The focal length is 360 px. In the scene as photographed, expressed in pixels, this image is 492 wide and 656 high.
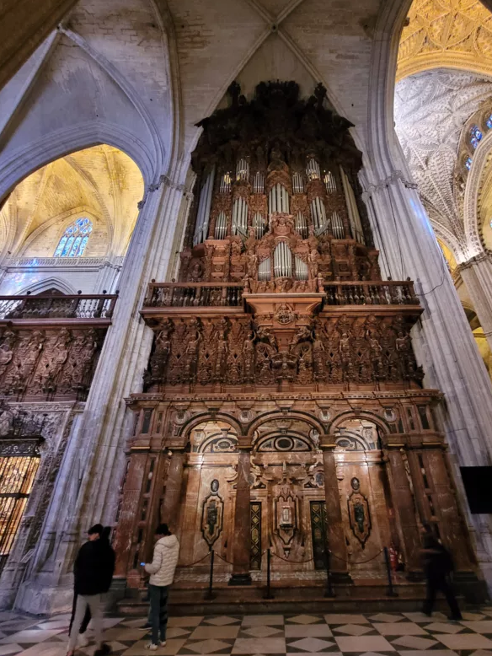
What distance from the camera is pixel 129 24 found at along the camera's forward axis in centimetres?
1125

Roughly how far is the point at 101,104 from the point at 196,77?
3.48 metres

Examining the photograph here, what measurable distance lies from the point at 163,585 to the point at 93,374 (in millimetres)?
4889

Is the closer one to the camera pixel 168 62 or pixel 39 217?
pixel 168 62

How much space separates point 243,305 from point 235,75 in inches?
391

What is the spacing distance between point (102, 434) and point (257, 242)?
546 cm

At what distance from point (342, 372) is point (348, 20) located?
489 inches

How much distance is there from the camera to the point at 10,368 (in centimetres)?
835

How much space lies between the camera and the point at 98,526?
3.88 m

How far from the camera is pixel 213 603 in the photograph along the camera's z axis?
541 cm

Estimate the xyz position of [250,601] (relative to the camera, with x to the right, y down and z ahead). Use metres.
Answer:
(0.10, 3.82, 5.38)

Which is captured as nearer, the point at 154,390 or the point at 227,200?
the point at 154,390

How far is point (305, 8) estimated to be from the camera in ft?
37.3

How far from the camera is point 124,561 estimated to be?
6.00 m

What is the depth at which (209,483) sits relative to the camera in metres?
8.76

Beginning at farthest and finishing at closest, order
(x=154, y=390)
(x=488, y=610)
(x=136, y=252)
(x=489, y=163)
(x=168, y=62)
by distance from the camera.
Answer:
1. (x=489, y=163)
2. (x=168, y=62)
3. (x=136, y=252)
4. (x=154, y=390)
5. (x=488, y=610)

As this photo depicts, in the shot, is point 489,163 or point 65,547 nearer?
point 65,547

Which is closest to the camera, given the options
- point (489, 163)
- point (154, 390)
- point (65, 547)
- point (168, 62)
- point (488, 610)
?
point (488, 610)

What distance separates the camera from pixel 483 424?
5908 mm

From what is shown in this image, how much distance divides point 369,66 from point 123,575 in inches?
605

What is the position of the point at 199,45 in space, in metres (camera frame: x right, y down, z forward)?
(-1.64, -10.06, 12.03)

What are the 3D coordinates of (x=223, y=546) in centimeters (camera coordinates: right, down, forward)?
(-43, 463, 812)

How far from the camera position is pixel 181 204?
1027 cm
